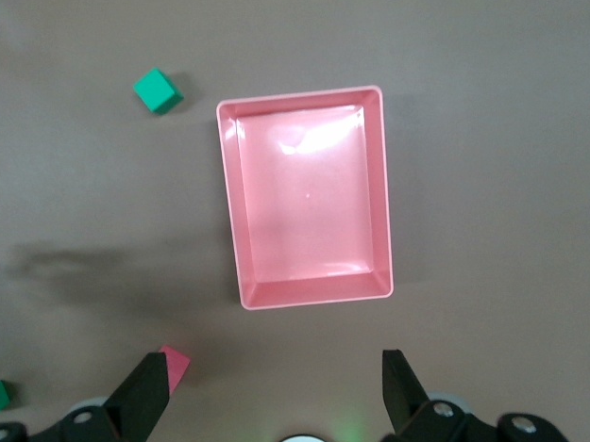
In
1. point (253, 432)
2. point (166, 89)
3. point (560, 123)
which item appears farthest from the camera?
point (253, 432)

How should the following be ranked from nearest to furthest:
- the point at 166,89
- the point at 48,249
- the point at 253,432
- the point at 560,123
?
the point at 166,89 < the point at 560,123 < the point at 48,249 < the point at 253,432

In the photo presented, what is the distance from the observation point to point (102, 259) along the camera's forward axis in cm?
67.2

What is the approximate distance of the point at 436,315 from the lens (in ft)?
2.222

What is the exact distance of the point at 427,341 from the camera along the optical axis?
68.7 cm

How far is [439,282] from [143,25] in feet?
2.226

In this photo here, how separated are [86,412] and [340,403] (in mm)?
695

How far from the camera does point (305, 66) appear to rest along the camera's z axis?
609 millimetres

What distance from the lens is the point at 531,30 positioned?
59.1cm

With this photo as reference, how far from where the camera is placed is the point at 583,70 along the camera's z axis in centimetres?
60.0

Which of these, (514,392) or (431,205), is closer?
(431,205)

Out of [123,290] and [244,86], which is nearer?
[244,86]

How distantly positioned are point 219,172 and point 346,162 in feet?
0.731

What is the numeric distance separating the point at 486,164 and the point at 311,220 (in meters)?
0.321

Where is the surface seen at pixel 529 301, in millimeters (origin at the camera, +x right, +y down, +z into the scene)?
(437, 150, 669)

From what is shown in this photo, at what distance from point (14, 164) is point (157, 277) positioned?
12.49 inches

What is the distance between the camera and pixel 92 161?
2.108 ft

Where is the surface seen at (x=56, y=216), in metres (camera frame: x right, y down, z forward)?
(-0.432, -0.009, 0.660)

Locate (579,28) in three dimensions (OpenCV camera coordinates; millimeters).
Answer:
(465, -315, 589)

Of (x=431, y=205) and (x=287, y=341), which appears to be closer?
(x=431, y=205)

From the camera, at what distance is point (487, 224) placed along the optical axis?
0.647 m

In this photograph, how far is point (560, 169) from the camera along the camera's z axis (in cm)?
62.8

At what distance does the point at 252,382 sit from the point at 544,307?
1.874 feet
